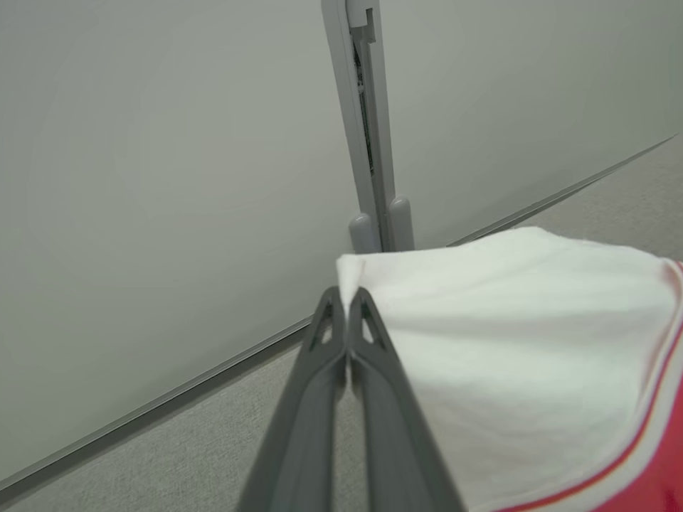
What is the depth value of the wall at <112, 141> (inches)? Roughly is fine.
14
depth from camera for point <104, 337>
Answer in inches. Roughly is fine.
18
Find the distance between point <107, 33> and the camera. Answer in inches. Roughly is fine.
12
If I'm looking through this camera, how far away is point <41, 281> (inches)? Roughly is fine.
15
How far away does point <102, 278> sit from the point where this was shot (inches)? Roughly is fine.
16
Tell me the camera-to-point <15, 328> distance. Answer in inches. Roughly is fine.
16
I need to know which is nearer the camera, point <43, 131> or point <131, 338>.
point <43, 131>
